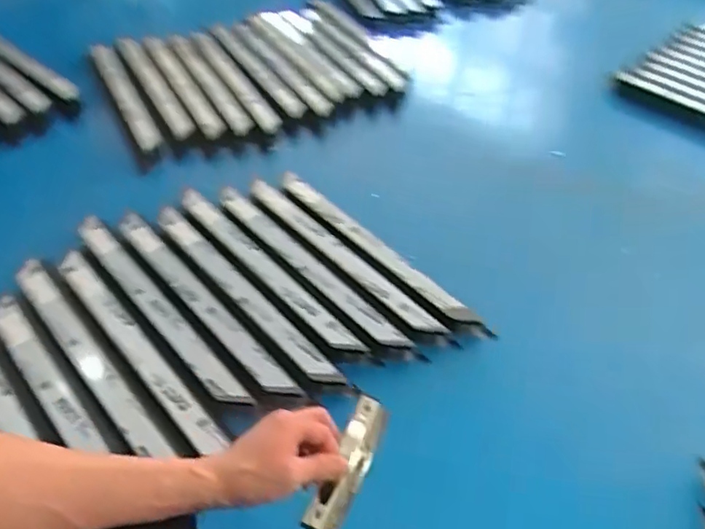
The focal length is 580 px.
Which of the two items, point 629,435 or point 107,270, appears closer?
point 629,435

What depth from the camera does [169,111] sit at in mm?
1369

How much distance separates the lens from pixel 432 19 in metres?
1.978

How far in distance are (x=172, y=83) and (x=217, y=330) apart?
32.48 inches

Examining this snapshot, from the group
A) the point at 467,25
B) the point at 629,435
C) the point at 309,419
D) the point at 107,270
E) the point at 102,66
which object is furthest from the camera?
the point at 467,25

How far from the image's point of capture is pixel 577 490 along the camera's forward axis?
0.862 metres

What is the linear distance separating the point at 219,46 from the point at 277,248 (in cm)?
81.3

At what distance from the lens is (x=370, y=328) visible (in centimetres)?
98.5

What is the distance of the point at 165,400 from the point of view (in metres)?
0.852

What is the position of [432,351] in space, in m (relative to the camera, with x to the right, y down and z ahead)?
(0.136, 0.147, 0.978)

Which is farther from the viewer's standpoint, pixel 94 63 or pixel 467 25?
pixel 467 25

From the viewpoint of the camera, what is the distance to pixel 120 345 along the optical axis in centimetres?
92.2

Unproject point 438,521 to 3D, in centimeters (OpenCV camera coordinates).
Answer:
(13.6, 40.5, 91.4)

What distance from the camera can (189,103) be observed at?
4.633 feet

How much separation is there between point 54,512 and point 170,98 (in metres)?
1.148

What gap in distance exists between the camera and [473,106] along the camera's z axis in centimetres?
172.2

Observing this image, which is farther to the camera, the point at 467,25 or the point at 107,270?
the point at 467,25

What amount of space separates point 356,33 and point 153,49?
1.920 feet

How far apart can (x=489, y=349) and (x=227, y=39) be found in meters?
1.177

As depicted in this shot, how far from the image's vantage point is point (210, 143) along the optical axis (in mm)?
1349

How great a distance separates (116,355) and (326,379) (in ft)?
1.082

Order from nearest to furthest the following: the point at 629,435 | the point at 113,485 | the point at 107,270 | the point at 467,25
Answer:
1. the point at 113,485
2. the point at 629,435
3. the point at 107,270
4. the point at 467,25

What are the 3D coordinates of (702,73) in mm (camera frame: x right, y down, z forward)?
(931, -509, 1542)
